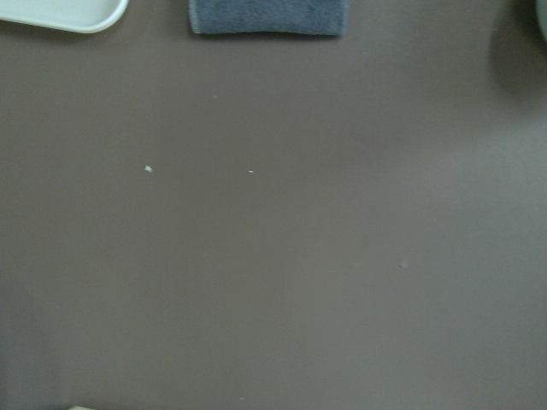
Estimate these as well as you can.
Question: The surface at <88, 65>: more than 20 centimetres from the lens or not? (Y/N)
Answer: Y.

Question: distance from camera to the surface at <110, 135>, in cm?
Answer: 32.3 centimetres.

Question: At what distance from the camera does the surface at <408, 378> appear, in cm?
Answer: 30.9 centimetres.

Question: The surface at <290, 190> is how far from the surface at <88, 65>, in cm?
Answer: 19.4 centimetres.

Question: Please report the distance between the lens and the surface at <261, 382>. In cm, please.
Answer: 31.3 centimetres.

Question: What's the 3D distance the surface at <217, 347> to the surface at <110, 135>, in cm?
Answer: 19.2 centimetres.

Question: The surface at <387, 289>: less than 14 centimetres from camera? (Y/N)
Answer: N.

